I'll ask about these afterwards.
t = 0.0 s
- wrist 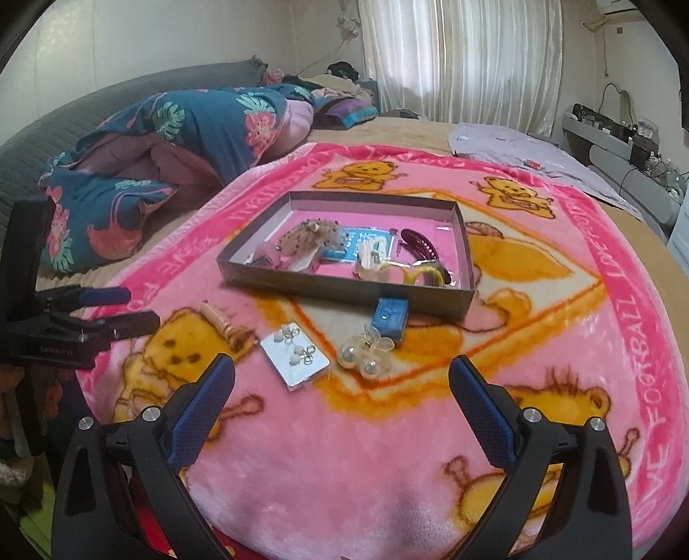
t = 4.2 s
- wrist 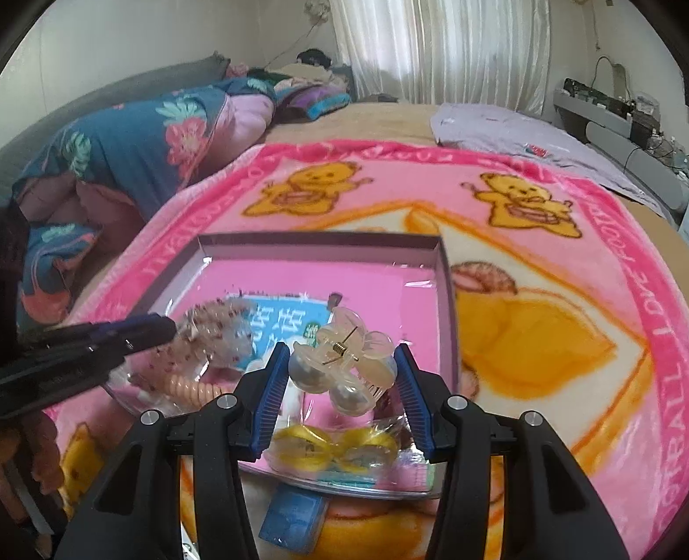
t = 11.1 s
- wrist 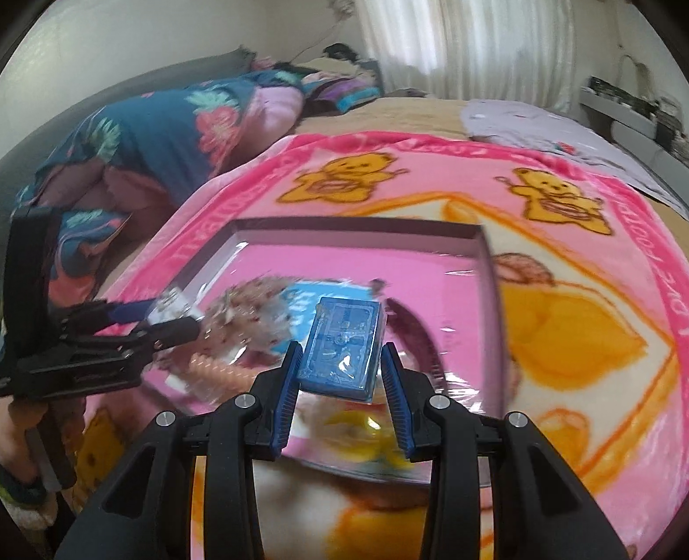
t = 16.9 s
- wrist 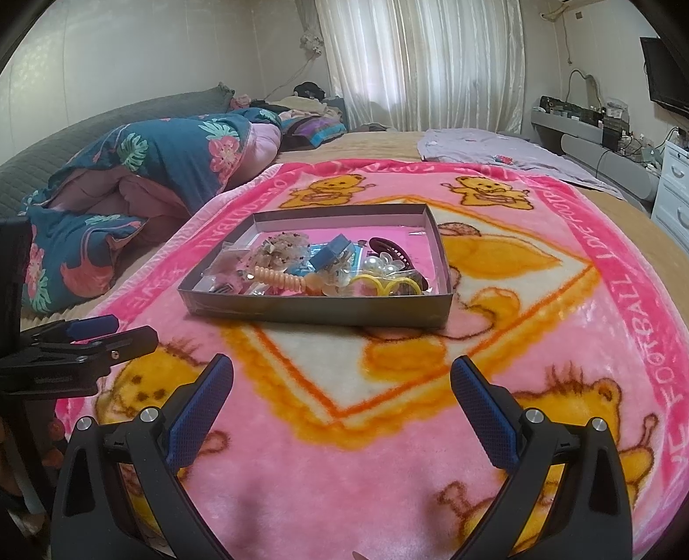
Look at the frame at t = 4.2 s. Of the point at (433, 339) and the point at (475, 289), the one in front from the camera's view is the point at (433, 339).
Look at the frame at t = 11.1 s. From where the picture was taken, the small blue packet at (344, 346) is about 10.6cm away.
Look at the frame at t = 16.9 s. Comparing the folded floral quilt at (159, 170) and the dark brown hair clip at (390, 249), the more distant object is the folded floral quilt.
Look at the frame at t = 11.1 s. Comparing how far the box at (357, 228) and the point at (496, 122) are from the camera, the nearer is the box at (357, 228).
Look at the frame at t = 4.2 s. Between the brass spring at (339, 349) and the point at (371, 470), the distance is 8.4cm.
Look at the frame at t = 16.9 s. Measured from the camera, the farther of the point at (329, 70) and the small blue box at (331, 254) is the point at (329, 70).
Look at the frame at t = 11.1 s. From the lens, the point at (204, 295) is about 27.9cm away.
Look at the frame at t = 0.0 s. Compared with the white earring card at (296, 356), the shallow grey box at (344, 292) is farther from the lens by 6.1cm.
